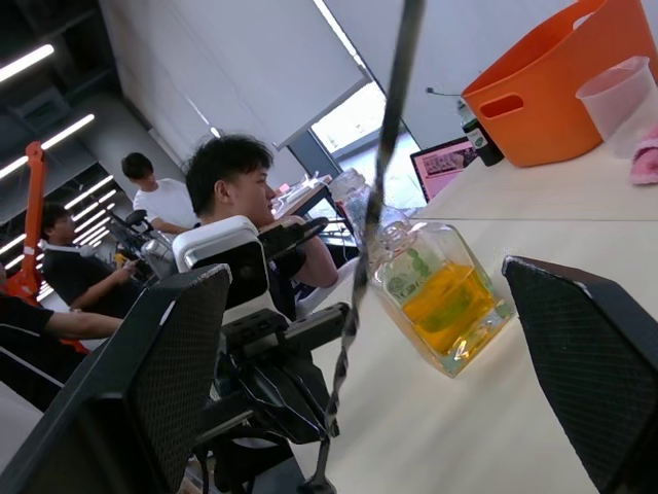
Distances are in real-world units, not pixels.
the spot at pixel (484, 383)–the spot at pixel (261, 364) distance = 0.21 m
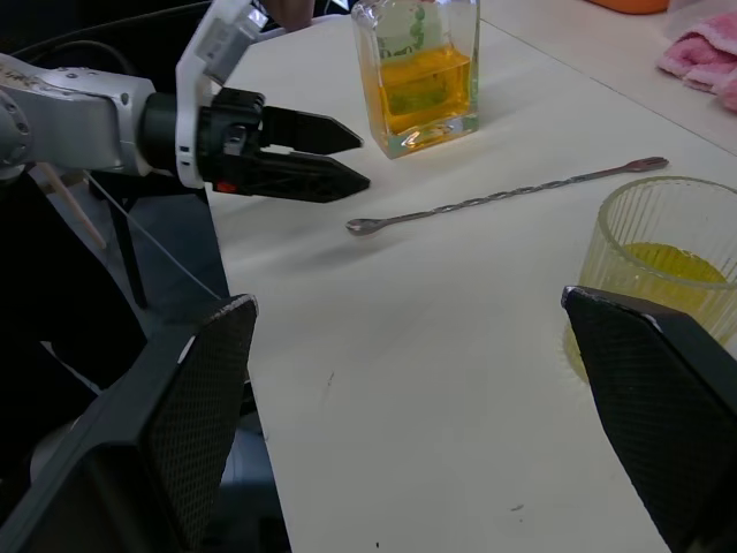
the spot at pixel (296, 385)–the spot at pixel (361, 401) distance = 0.04 m
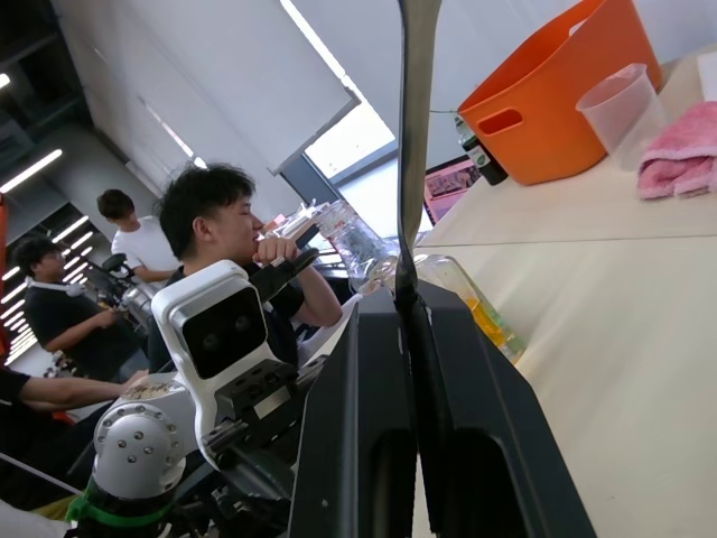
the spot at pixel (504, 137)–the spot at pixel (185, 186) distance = 0.63 m
